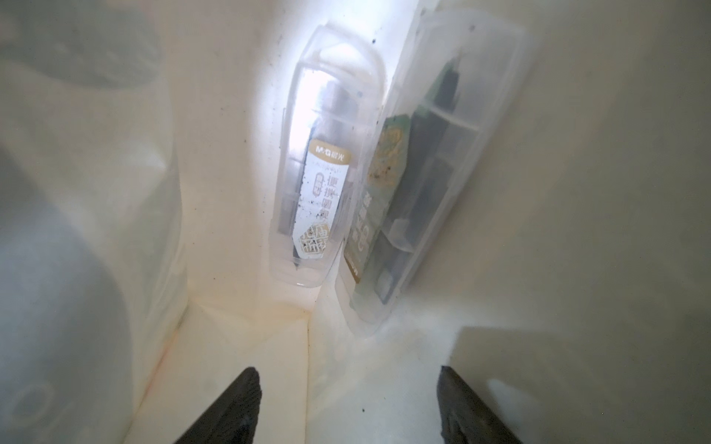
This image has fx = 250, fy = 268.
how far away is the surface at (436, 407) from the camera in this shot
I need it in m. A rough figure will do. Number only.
0.10

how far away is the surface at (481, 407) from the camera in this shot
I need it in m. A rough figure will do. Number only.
0.07

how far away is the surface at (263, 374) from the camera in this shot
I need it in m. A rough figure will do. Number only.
0.24

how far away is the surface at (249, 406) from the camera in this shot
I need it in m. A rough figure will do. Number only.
0.08

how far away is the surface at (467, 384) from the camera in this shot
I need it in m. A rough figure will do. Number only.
0.09

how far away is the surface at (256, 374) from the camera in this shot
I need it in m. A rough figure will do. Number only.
0.09

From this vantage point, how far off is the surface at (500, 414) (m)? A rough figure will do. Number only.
0.08

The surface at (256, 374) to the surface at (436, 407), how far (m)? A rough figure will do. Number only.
0.07

